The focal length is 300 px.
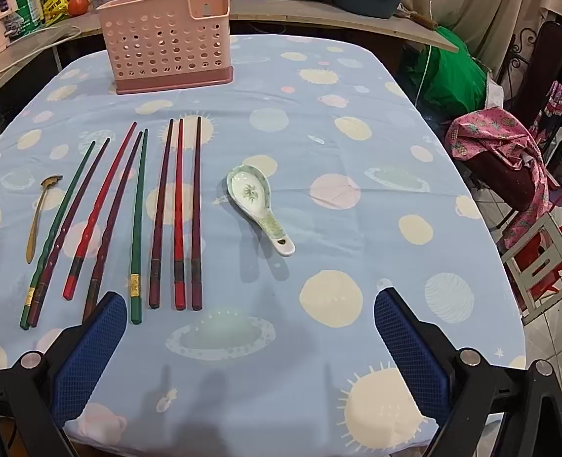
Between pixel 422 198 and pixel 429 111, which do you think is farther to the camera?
pixel 429 111

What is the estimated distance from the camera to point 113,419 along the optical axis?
15.3 cm

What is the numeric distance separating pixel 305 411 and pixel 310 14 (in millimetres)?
781

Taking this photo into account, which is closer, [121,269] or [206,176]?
[121,269]

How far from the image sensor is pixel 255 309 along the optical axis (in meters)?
0.214

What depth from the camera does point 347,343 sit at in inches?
7.95

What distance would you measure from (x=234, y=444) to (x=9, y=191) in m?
0.364

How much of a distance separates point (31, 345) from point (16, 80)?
27.12 inches

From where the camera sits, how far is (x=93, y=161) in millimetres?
295

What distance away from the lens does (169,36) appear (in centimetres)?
33.0

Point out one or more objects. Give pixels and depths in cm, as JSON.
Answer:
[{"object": "pink caddy", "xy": [165, 38], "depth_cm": 33.1}, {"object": "blue-clothed table", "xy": [348, 223], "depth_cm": 26.3}]

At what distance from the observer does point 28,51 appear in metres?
0.401

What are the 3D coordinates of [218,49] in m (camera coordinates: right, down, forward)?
(-0.082, -0.246, 0.364)

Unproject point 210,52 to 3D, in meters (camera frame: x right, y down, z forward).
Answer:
(-0.094, -0.243, 0.364)

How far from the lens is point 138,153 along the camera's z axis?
305mm

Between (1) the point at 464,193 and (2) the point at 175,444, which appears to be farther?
(1) the point at 464,193

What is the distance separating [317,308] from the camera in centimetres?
21.7

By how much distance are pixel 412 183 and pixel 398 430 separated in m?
0.237
